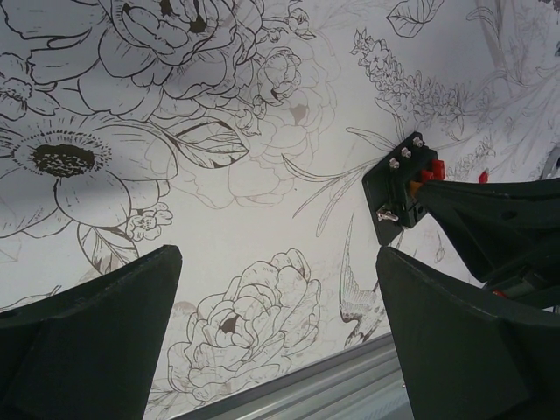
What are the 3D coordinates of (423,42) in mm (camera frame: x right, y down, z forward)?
(108, -127, 256)

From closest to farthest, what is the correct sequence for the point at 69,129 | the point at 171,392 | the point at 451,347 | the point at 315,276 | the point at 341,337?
the point at 451,347 → the point at 69,129 → the point at 171,392 → the point at 315,276 → the point at 341,337

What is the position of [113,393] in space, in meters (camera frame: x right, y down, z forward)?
(-0.046, 0.050, 0.094)

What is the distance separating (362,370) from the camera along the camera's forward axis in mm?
403

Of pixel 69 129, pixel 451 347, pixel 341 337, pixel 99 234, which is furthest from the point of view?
pixel 341 337

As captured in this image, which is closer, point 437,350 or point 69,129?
point 437,350

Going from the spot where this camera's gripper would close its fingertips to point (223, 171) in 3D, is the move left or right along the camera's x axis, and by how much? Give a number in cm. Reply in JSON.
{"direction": "left", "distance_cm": 2.7}

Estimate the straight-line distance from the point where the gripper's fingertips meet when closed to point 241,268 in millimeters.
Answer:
89

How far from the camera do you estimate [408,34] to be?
243mm

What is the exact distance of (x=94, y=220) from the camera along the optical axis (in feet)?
0.544

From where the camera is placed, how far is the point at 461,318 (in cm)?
7.9

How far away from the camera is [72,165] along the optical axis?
152mm

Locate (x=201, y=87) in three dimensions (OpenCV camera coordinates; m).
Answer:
(-0.040, -0.063, 0.172)

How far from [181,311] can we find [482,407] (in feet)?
0.589

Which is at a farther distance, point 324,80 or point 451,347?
point 324,80

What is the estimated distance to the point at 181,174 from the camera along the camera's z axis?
0.184 meters

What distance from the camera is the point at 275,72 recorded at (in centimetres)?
19.3

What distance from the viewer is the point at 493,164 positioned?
1.330 feet

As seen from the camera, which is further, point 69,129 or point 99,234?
point 99,234

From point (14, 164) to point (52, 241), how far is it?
38 mm

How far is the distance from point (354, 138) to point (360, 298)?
167 mm

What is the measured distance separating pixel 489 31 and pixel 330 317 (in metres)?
0.294

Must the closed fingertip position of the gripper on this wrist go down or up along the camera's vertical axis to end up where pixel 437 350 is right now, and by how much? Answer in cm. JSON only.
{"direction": "down", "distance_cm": 2.0}

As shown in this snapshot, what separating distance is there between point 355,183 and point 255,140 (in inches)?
4.03

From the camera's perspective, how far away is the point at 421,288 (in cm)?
10.2

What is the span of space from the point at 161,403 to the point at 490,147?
0.408 meters

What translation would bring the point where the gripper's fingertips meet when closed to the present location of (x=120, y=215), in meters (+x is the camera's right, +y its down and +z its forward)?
(-0.075, -0.016, 0.023)
